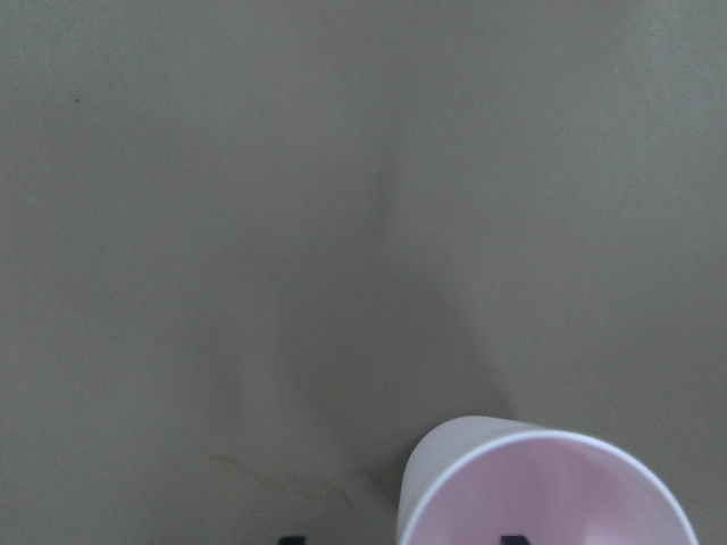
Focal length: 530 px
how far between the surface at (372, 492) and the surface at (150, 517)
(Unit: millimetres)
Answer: about 87 millimetres
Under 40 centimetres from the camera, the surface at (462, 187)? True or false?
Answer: true
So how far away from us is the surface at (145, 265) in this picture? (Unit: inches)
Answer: about 8.5 inches
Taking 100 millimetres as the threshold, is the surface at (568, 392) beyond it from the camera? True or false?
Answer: true
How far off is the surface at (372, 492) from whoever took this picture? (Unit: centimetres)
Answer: about 20.8 centimetres
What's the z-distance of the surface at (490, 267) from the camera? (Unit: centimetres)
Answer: about 21.8 centimetres
